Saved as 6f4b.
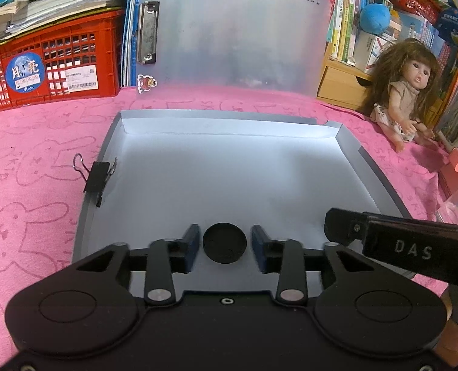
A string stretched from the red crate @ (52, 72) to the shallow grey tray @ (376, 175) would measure 20 inches.
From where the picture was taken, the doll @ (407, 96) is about 13 inches away.
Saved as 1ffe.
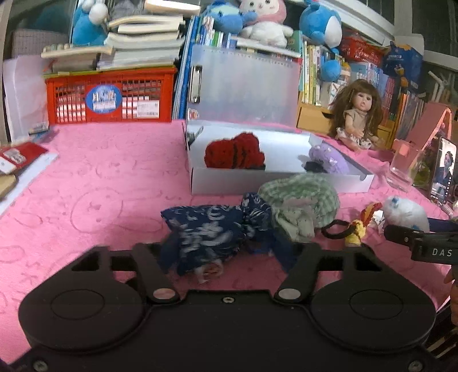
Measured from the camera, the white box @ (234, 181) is 10 inches away.
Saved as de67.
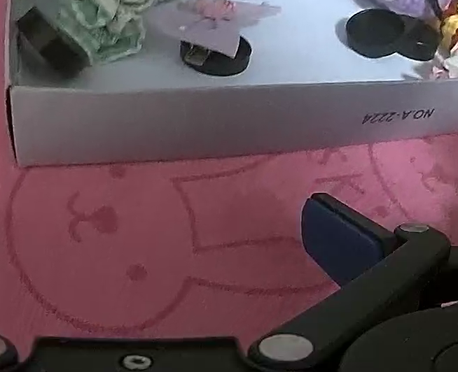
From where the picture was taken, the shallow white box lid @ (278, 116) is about 7 inches away.
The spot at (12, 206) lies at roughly 6 inches from the camera.
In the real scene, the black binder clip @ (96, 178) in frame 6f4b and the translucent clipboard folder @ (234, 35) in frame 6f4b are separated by 12 inches, point to point.
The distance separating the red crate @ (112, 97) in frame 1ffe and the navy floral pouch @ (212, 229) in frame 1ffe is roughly 20 inches.
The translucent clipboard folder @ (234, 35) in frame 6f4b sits 12 inches from the camera.
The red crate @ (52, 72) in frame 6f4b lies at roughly 10 inches from the camera.
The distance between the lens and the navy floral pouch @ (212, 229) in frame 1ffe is 6 inches.
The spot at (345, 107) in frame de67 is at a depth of 8 inches.
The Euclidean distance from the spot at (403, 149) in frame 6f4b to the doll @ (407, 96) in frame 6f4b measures 5 inches.
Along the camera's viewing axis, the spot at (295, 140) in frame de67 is 8 inches out.
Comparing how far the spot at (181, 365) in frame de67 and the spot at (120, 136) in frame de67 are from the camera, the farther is the spot at (120, 136) in frame de67.
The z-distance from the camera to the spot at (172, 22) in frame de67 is 8 inches.
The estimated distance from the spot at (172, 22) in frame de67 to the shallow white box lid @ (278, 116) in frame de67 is 3 inches.
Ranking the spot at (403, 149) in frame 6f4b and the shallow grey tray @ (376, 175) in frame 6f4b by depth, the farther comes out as the spot at (403, 149) in frame 6f4b.
